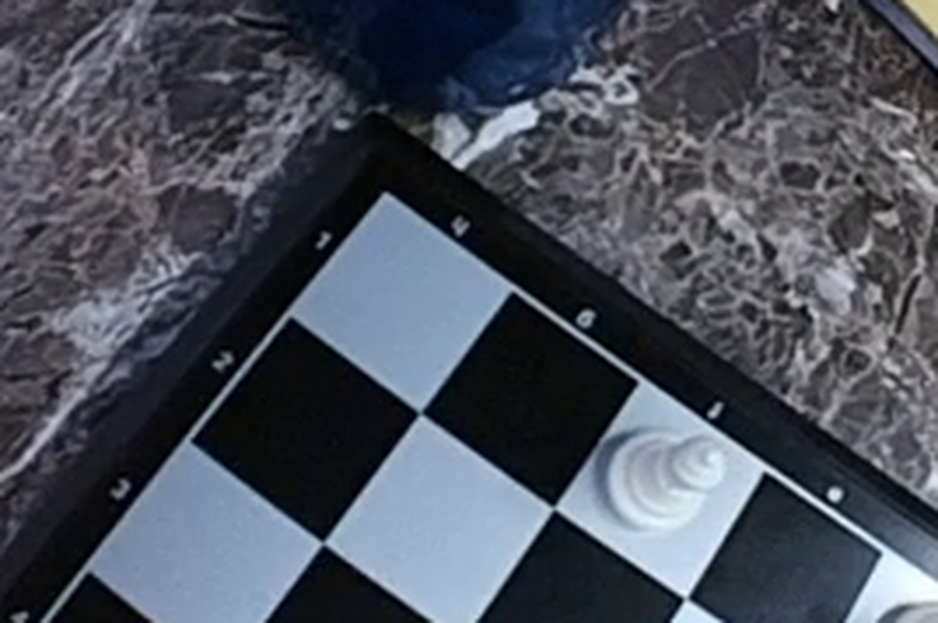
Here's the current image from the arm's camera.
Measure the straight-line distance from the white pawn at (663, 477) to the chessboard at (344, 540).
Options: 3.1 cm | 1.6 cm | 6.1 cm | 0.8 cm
6.1 cm
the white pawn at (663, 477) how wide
2.1 cm.
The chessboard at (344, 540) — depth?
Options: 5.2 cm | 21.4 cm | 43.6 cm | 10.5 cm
21.4 cm
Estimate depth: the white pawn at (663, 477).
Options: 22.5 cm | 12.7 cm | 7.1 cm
22.5 cm
